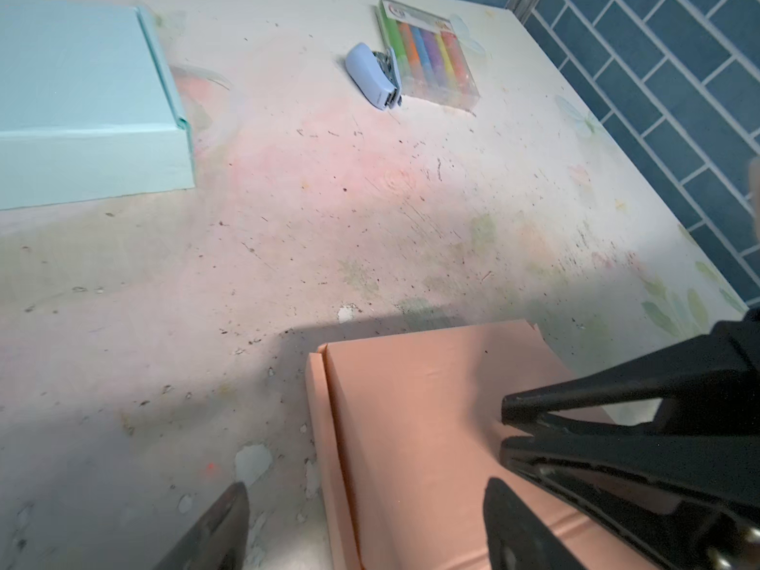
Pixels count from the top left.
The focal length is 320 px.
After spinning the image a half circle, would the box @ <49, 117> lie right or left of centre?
right
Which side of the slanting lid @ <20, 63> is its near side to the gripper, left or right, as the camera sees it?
right
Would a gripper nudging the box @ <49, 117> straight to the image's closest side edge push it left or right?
left
